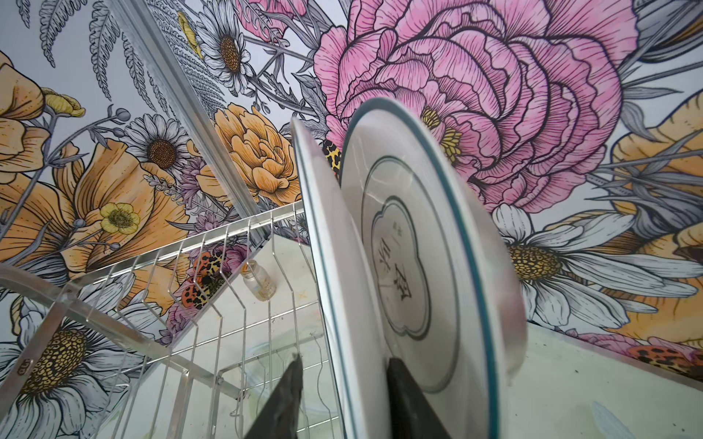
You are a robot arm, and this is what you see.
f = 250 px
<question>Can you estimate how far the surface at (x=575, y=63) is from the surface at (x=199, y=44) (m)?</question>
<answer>Approximately 0.500 meters.</answer>
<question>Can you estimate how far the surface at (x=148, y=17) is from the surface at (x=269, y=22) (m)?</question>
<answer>Approximately 0.251 meters.</answer>
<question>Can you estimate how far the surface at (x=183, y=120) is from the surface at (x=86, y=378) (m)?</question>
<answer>Approximately 0.492 meters.</answer>
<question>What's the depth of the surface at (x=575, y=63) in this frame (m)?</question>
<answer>Estimated at 0.213 meters.</answer>
